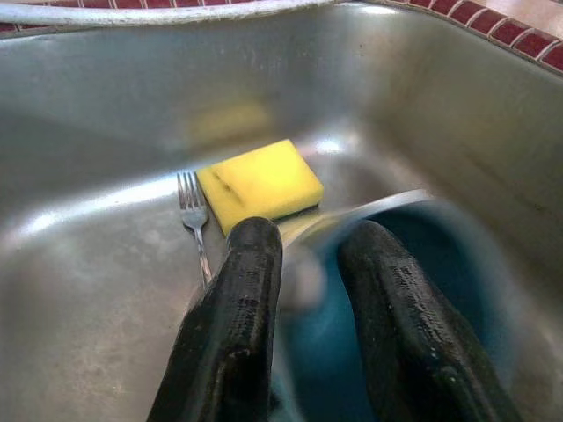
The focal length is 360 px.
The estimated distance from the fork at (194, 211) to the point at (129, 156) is 7 cm.
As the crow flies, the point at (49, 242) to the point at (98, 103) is 11 cm.
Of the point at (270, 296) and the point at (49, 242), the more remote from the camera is the point at (49, 242).
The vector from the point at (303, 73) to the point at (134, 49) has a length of 13 cm.
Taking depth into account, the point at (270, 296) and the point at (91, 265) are 24 cm apart.
